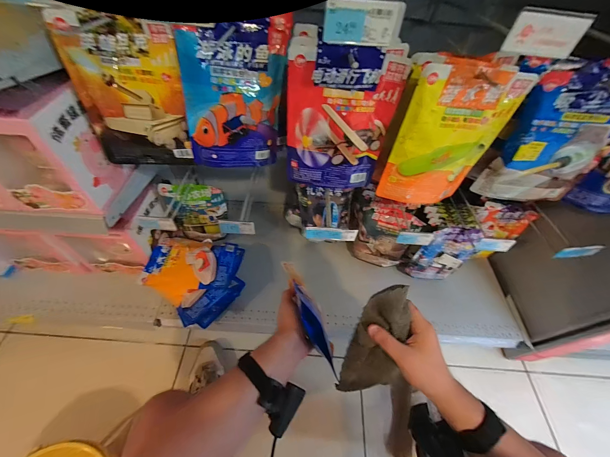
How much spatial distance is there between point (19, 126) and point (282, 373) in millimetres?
567

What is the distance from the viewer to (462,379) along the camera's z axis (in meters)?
1.011

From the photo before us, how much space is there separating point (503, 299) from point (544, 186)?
1.826ft

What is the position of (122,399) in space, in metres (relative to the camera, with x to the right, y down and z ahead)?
(-0.587, 0.549, 0.836)

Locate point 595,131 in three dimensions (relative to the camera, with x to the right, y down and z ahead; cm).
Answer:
(52.7, -17.6, 47.1)

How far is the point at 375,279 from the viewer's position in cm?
97.5

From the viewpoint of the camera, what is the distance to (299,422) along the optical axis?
0.757m

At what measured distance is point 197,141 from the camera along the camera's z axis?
54.4cm

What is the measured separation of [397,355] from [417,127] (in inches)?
14.42

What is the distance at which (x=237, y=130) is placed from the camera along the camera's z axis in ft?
1.773

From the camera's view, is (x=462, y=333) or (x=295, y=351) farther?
(x=462, y=333)

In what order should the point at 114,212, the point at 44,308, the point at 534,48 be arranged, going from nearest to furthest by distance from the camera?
the point at 534,48, the point at 114,212, the point at 44,308

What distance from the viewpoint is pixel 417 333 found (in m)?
0.352

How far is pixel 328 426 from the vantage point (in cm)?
75.7

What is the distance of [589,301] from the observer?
72.8cm

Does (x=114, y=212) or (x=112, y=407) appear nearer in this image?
(x=114, y=212)

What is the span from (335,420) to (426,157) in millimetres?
759

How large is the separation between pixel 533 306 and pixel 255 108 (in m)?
1.110

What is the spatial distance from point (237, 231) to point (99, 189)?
0.297 metres

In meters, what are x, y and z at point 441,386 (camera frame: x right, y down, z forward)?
(0.175, 0.202, 0.333)

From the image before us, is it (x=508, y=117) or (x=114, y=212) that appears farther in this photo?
(x=114, y=212)

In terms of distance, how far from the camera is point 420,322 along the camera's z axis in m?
0.356

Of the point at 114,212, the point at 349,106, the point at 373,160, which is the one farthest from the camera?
the point at 114,212
